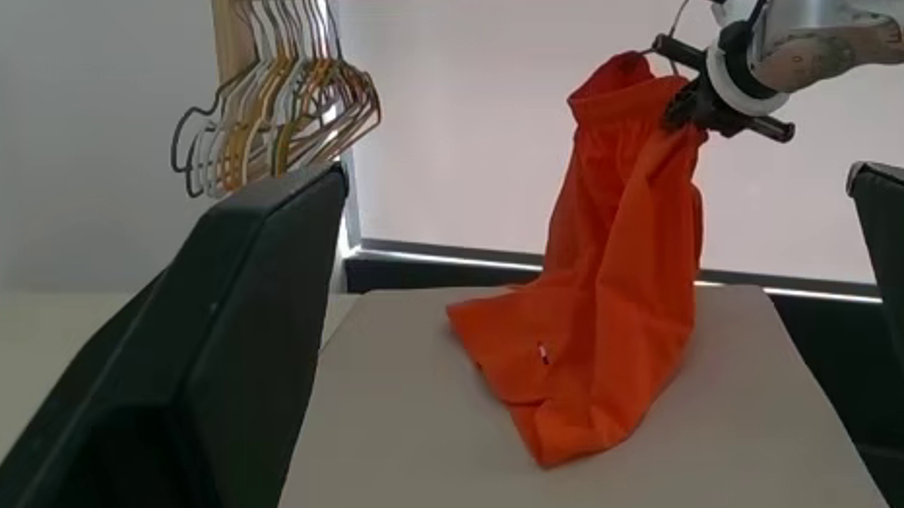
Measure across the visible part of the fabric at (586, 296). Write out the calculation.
Actual size ≈ 25.5 cm
Edge pixels: (514, 422), (682, 130)
Size in pixels = √((682 - 514)² + (422 - 130)²) = 337 px
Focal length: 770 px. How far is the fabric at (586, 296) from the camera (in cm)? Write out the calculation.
Distance from the camera = focal length × actual size / size in pixels = 770 × 25.5 / 337 = 58.3 cm
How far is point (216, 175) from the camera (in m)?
0.671
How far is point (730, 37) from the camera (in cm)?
52.1
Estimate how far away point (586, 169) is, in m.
0.685
